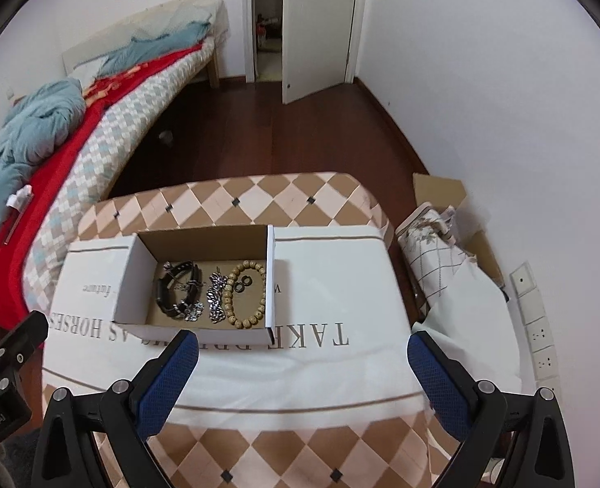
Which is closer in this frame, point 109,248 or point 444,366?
point 444,366

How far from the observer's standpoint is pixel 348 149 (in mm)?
1276

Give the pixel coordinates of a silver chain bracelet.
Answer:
(216,297)

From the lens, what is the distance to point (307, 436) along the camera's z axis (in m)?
0.214

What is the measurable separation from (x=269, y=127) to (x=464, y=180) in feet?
3.563

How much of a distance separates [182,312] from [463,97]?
1.110 m

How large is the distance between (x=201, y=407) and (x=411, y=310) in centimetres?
71.0

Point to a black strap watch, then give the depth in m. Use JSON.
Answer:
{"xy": [174, 285], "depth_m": 0.310}

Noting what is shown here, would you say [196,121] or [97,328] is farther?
[196,121]

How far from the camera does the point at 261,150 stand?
4.047 ft

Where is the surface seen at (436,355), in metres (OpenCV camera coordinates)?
(0.055, 0.044, 0.083)

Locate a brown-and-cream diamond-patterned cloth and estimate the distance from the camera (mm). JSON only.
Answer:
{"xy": [287, 191], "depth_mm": 415}

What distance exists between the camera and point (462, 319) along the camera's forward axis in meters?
0.542

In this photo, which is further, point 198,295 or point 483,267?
point 483,267

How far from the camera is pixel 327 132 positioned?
53.69 inches

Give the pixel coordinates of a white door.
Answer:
(316,36)

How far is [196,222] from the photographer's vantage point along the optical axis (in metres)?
0.374

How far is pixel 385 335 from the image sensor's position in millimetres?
283

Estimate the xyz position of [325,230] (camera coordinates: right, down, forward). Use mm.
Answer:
(37, -21, 372)

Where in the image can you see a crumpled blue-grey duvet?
[30,118]

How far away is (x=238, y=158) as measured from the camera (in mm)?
1190

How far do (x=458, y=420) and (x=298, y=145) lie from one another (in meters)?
1.348
